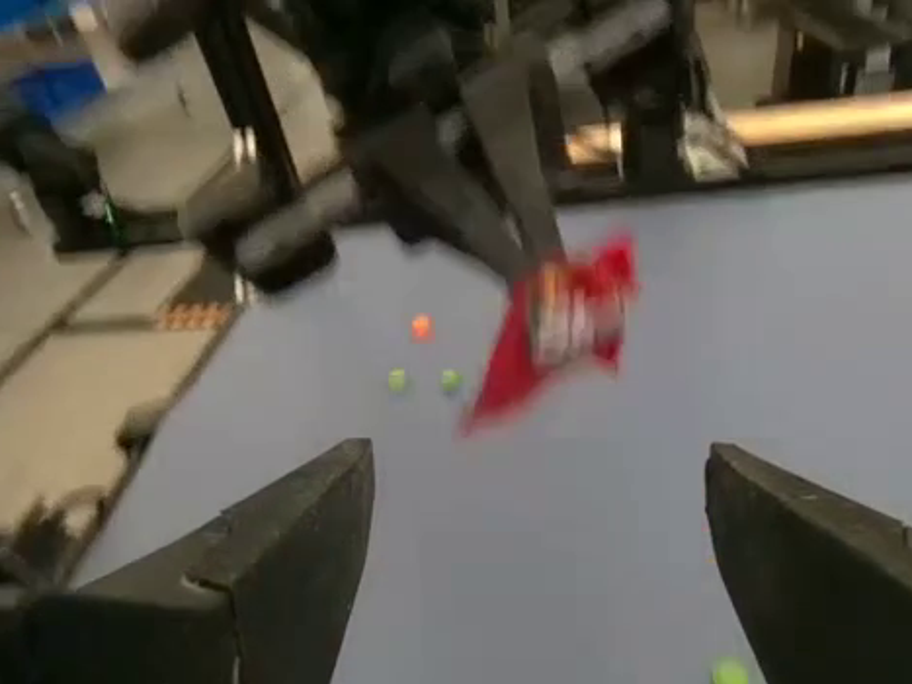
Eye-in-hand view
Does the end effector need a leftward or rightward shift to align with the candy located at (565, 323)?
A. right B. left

A. right

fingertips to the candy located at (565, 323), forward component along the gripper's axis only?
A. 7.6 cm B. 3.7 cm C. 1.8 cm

A. 7.6 cm

